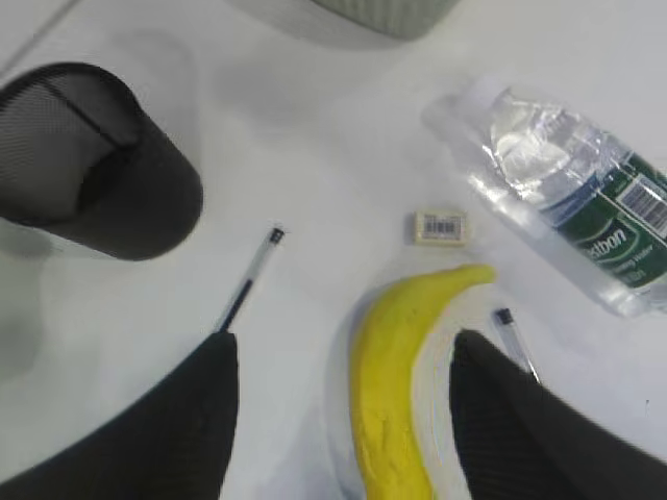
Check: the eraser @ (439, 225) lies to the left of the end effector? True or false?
False

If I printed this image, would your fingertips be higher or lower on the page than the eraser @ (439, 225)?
Lower

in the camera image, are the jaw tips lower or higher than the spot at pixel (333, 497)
Higher

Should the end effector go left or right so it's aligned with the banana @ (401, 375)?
Right

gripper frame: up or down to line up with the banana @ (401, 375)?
Down

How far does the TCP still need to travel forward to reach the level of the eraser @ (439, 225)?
7.8 inches

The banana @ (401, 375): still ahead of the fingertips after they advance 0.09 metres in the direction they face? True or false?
True

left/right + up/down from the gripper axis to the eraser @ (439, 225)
2.4 inches right; 1.4 inches down

